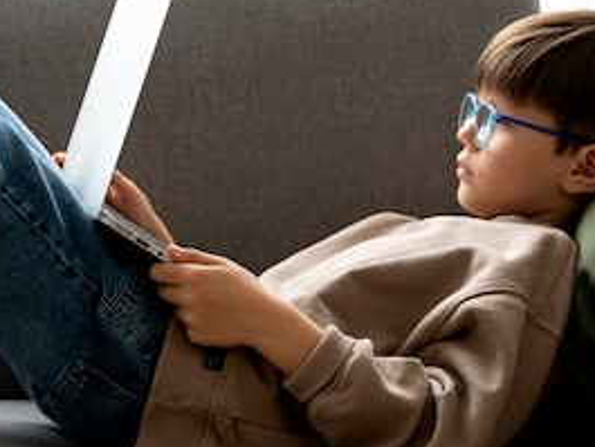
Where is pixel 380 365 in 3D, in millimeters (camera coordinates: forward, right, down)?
(1841, 82, 140)

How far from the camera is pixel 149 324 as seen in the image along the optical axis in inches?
73.6

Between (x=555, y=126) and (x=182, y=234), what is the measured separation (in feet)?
1.57

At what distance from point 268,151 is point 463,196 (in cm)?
28

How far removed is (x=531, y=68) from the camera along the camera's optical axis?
2006 mm

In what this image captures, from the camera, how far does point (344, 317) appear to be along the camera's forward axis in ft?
6.41

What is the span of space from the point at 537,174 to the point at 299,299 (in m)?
0.31

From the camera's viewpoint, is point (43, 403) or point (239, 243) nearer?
point (43, 403)

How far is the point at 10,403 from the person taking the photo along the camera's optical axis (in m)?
2.17

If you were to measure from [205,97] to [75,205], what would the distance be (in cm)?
41

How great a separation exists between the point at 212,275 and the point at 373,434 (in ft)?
0.73

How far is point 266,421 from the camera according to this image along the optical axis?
1.86 m

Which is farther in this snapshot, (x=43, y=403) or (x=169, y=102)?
(x=169, y=102)

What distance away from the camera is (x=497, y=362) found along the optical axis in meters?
1.83

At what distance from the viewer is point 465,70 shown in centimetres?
230

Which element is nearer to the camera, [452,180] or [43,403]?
[43,403]

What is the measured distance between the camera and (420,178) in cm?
226

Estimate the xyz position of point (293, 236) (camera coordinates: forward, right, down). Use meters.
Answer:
(2.24, -0.01, 0.02)

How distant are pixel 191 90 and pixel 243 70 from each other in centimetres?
7

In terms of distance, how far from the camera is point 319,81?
2.27m

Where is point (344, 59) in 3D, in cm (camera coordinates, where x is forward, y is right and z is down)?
(228, 6, -20)
